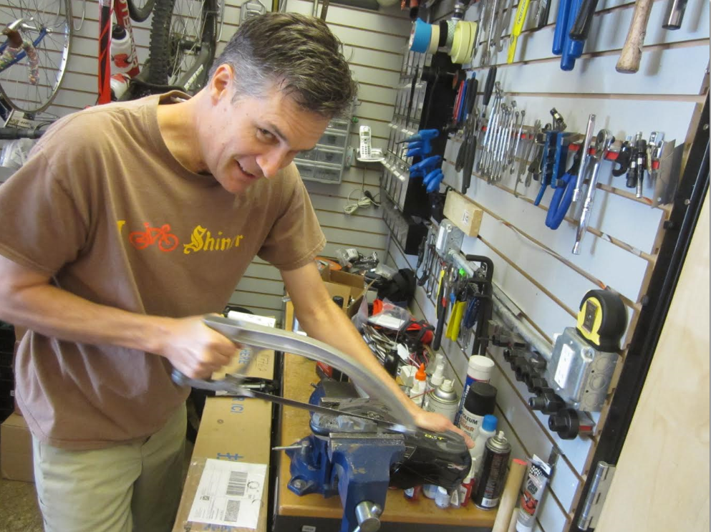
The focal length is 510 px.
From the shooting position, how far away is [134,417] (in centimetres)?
129

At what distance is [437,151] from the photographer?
2.23m

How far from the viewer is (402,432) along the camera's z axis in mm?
1137

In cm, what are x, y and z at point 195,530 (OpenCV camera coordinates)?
(-41, 68, 131)

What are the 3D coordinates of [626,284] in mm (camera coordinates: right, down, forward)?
(549, 38, 1038)

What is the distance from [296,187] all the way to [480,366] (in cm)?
73

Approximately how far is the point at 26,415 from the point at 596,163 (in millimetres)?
1448

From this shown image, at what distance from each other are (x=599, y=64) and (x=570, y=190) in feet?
0.99

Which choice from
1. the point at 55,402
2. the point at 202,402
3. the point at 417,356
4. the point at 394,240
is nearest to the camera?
the point at 55,402

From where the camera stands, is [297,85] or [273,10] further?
[273,10]

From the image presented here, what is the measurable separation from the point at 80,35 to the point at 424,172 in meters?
2.30

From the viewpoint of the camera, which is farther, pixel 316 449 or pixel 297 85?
pixel 316 449

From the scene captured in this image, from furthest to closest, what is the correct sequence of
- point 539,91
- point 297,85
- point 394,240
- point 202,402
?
point 394,240 → point 202,402 → point 539,91 → point 297,85

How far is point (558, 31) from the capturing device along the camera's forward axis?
124 cm

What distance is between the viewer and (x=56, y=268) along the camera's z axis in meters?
1.02

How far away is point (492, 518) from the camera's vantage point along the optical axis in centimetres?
135

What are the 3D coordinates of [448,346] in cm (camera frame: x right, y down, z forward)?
(37, 32, 204)

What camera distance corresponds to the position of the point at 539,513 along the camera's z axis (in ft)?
4.26

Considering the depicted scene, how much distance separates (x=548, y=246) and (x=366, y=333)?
1.01 meters

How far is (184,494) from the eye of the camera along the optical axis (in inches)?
56.1

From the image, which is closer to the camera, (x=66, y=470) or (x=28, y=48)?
(x=66, y=470)

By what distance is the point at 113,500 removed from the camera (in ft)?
4.30

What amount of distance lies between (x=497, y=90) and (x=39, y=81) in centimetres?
276
